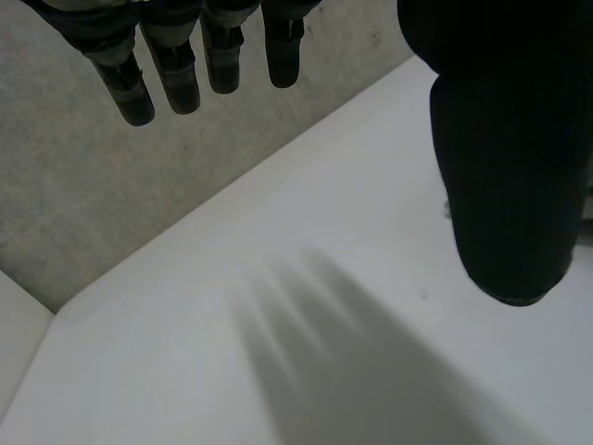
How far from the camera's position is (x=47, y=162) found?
0.576 m

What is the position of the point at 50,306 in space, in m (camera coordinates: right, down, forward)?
(-0.433, 0.142, 0.633)

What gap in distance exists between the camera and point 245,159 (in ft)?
2.247

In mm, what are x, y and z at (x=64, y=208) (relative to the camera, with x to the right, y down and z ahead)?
(-389, -29, 603)

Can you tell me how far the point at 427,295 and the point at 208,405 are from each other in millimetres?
158

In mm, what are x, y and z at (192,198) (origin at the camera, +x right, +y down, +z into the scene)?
(-194, -49, 670)

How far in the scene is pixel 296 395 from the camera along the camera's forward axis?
208 mm

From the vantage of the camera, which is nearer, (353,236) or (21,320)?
(353,236)

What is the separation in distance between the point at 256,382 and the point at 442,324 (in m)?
0.121

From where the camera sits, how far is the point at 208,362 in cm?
27.7

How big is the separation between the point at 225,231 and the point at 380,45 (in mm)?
502

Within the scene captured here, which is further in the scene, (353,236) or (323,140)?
(323,140)

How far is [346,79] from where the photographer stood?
0.711 meters

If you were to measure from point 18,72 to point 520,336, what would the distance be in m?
0.687

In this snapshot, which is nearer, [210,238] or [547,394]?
[547,394]

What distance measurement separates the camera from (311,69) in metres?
0.681

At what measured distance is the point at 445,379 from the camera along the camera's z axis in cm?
17.1

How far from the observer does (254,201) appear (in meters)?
0.524

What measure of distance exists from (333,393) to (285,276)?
130 mm

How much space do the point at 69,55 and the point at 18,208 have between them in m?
0.255

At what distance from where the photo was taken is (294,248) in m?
0.345

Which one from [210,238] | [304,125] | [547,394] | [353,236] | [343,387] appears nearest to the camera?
[547,394]

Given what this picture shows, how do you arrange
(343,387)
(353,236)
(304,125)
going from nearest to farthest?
(343,387) < (353,236) < (304,125)
